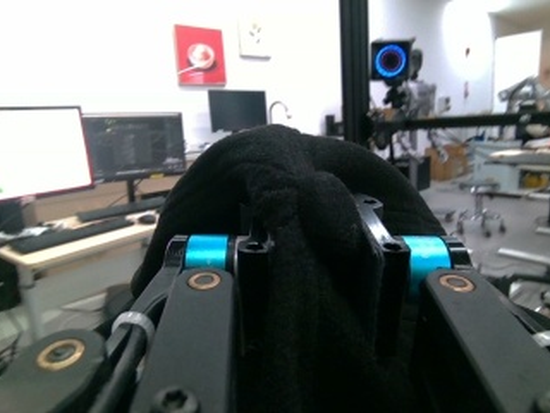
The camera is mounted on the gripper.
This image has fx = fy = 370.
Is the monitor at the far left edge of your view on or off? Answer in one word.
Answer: On
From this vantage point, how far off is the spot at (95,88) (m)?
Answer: 2.70 m
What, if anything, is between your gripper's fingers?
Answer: A piece of soft black fabric is between my gripper's fingers.
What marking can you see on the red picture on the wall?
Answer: A white cup-like shape
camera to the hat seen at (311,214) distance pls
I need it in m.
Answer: 0.09 m
